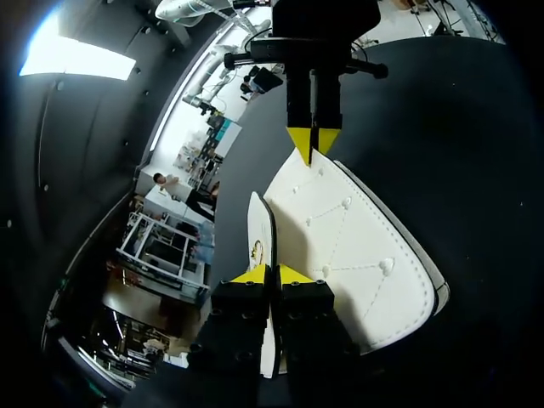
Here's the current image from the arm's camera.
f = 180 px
Compute the depth of pixel (195, 96) in camera coordinates.
approximately 1344 mm
checking depth order, pixel (231, 225) or pixel (325, 204) nearer the camera?
pixel (325, 204)
Roughly how far is pixel (129, 282) from pixel (277, 116) in the actual scene?
approximately 3641 mm
Can you tell if pixel (373, 89) is more than 400 mm away from the camera? (yes/no)
no
Tell me the distance from the viewpoint to pixel (277, 116).
approximately 580 mm
